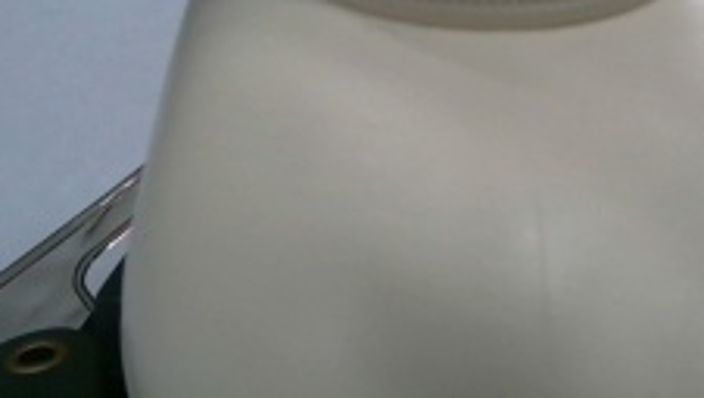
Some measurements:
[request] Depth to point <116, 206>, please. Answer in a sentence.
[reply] Point <116, 206> is at a depth of 0.184 m.
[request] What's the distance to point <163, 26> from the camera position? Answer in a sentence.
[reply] The camera's distance to point <163, 26> comes out to 0.342 m.
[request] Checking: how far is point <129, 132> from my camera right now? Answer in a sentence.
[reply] Relative to the camera, point <129, 132> sits at a depth of 0.300 m.
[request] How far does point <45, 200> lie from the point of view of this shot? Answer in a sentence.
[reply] The camera sees point <45, 200> at a depth of 0.277 m.
